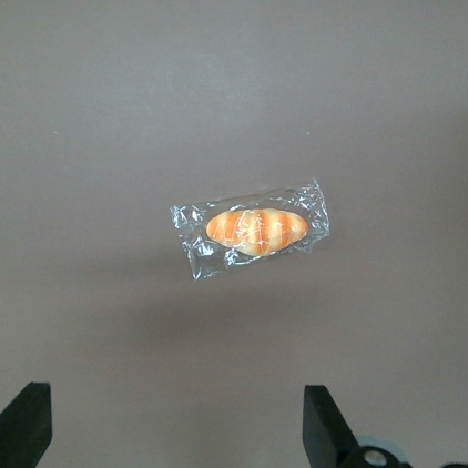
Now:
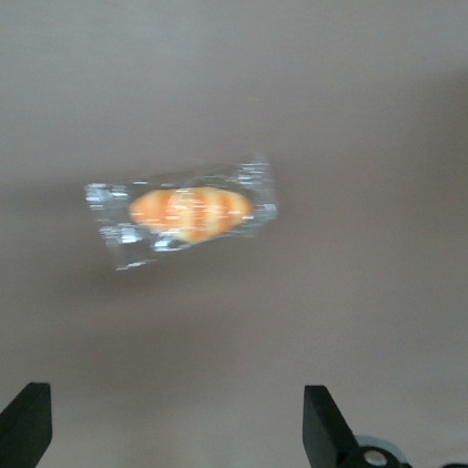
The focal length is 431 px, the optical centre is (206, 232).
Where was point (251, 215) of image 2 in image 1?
[307, 232]
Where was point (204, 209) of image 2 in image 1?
[267, 227]
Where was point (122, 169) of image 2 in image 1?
[199, 194]
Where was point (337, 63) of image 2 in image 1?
[380, 101]
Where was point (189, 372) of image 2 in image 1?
[255, 376]
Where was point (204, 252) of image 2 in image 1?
[268, 265]
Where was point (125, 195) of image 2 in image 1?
[202, 216]
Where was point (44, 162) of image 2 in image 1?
[138, 189]
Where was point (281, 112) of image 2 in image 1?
[331, 144]
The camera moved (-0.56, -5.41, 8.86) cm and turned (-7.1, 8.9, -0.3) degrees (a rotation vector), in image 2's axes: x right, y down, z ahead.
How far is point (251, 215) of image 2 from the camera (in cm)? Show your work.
In image 1: (307, 232)
Lens distortion: small
With the camera's turn undone = (307, 232) rotated by (7.1, -8.9, 0.3) degrees = (239, 179)
Parallax in y = 179 - 215 = -36 px
Pixels from centre = 179 - 232 = -53 px
Depth = (focal length * move down - pixels from centre * move ahead) / parallax = (431 * (-5.41) - (-53) * 8.86) / (-36) = (-2331.71 - (-469.58)) / (-36) = -1862.13 / (-36) = 51.7 cm
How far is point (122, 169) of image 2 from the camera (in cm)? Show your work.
In image 1: (199, 194)
Lens distortion: small
With the camera's turn undone = (199, 194) rotated by (7.1, -8.9, 0.3) degrees = (131, 138)
Parallax in y = 138 - 169 = -31 px
Pixels from centre = 138 - 232 = -94 px
Depth = (focal length * move down - pixels from centre * move ahead) / parallax = (431 * (-5.41) - (-94) * 8.86) / (-31) = (-2331.71 - (-832.84)) / (-31) = -1498.87 / (-31) = 48.4 cm
